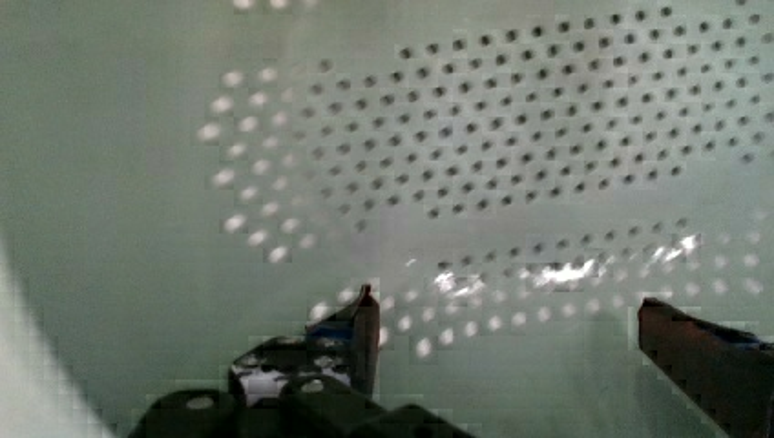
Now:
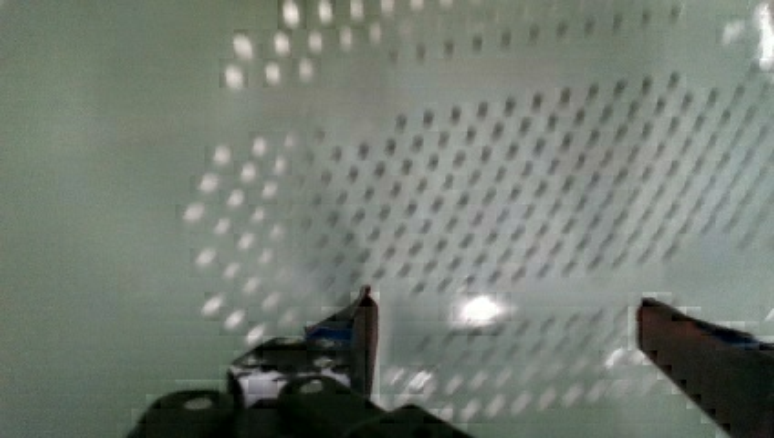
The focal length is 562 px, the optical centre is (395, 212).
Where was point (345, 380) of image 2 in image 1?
on the gripper
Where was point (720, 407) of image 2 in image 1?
on the gripper
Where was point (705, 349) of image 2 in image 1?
on the gripper
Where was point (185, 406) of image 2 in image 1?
on the gripper
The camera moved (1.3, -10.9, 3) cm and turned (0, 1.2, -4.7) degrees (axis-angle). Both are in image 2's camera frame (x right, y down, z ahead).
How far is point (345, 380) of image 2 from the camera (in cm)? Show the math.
In image 1: it moves with the camera, so can't triangulate
Estimated depth ≈ 10.9 cm
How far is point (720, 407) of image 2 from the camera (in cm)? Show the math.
In image 1: it moves with the camera, so can't triangulate
Estimated depth ≈ 13.1 cm
